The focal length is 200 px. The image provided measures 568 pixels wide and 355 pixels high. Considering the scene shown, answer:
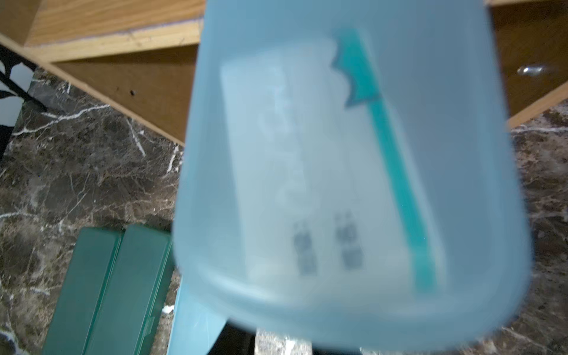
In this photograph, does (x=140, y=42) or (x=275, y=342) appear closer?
(x=140, y=42)

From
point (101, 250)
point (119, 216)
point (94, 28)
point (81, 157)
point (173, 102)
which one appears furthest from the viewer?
point (81, 157)

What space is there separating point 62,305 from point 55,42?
0.32m

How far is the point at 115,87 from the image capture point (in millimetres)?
171

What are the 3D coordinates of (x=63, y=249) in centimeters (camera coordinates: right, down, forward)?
(-35.2, 10.5, 32.1)

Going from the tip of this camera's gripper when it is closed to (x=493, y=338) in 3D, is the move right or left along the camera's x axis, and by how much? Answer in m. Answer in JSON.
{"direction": "right", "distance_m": 0.179}

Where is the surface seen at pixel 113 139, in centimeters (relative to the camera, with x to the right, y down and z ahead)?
(-28.7, -6.6, 34.0)

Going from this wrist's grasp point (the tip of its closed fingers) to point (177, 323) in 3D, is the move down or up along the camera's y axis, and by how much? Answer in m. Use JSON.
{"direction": "down", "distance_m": 0.100}

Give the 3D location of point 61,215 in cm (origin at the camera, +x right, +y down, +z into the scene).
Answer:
(-37.5, 5.5, 33.8)

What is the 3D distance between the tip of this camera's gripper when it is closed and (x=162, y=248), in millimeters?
205

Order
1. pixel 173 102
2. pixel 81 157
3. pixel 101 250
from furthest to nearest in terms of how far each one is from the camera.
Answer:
pixel 81 157 → pixel 101 250 → pixel 173 102

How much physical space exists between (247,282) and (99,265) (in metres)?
0.33

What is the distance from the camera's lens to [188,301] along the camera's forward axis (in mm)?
226

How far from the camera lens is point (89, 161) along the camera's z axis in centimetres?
34.5

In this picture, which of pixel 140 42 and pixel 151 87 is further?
pixel 151 87

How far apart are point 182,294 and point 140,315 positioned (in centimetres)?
5.5

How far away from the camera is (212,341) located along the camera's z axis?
0.21m

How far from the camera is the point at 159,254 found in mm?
239

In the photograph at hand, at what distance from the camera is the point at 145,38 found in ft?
0.34

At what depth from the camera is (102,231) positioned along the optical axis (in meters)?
0.27

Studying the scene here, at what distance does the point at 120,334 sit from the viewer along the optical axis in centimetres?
23.2

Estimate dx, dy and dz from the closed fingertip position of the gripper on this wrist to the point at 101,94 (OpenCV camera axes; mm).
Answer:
(-150, -117, 70)

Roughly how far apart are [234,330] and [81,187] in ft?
1.40

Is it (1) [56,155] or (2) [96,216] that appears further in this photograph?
(1) [56,155]

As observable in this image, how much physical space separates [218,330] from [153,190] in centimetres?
20.1

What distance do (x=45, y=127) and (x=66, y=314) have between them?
1.156 ft

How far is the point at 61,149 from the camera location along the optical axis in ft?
1.22
